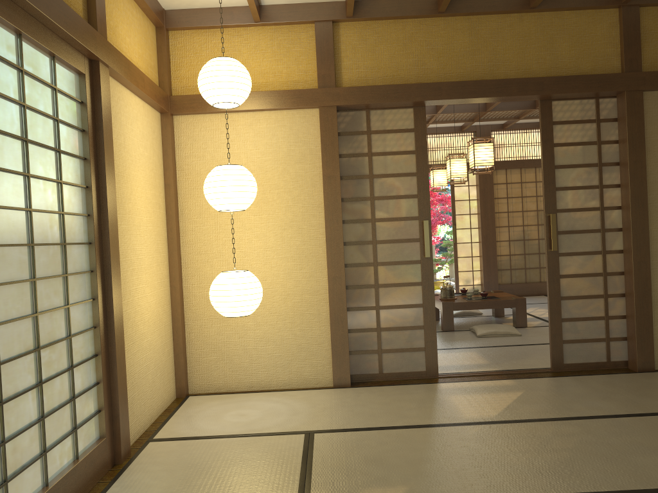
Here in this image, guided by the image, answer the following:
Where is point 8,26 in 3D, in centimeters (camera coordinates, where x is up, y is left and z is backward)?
(90, 132, -234)

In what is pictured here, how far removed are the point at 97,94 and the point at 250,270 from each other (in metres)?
1.87

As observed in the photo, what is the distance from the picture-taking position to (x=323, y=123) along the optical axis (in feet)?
14.7

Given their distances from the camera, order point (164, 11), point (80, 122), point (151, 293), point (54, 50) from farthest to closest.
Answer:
point (164, 11)
point (151, 293)
point (80, 122)
point (54, 50)

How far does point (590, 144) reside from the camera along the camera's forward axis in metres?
4.67

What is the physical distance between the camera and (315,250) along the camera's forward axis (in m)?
4.55

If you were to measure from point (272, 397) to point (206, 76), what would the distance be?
7.74ft

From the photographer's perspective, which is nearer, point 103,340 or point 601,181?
point 103,340

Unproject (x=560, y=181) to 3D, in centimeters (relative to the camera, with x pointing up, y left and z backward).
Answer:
(53, -190, -468)

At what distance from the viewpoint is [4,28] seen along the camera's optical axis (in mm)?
2324

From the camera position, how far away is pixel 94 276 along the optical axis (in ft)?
9.98

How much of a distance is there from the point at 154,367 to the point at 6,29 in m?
2.39

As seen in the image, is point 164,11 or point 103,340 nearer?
point 103,340

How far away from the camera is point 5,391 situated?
2197 millimetres

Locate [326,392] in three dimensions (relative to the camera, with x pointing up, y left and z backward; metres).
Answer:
(-1.12, 0.02, -4.37)

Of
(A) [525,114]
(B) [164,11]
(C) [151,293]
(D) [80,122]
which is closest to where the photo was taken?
(D) [80,122]

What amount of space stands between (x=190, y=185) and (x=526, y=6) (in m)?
3.00

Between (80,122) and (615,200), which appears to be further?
(615,200)

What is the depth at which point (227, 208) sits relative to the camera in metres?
3.78

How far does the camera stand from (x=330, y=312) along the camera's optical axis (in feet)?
14.8

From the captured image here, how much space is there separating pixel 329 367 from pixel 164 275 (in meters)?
1.48

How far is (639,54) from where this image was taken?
449cm

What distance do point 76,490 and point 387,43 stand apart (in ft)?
12.2
